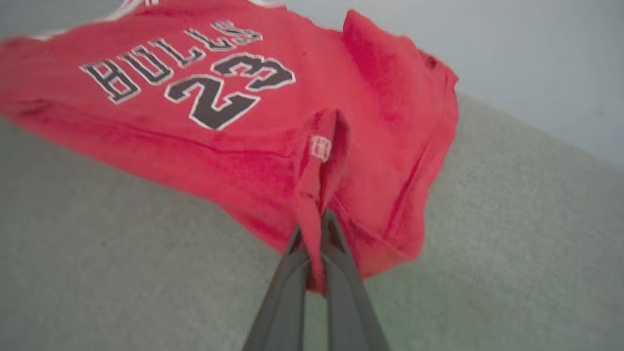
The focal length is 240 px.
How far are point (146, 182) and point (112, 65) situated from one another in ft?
0.446

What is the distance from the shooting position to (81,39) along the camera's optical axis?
24.2 centimetres

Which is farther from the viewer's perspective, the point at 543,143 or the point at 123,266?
the point at 543,143

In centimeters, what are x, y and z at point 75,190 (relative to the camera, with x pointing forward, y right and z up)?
(18.5, -18.8, -1.3)

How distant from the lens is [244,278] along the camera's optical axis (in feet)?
0.530

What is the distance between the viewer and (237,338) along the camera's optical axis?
0.147 m

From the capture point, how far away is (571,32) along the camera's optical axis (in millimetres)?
268

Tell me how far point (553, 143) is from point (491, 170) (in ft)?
0.336

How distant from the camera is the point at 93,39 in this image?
24.3 cm

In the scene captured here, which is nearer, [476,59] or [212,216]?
[212,216]

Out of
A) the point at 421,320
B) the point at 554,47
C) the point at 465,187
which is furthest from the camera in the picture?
the point at 554,47

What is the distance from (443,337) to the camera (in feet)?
0.500

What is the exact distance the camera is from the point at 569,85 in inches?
12.31

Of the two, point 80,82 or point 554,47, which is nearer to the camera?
point 80,82

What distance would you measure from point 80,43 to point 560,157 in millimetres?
515

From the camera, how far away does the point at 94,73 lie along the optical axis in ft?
0.727

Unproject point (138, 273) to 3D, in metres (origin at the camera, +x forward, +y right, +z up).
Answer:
(0.161, -0.118, -0.068)

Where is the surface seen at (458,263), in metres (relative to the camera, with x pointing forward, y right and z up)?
(0.174, 0.109, -0.066)

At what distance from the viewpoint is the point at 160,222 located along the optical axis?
175mm

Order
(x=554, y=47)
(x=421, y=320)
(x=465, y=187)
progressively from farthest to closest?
(x=554, y=47) > (x=465, y=187) > (x=421, y=320)

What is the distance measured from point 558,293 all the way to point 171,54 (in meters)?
0.398

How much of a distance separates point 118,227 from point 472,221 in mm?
273

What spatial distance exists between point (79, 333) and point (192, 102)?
183 mm
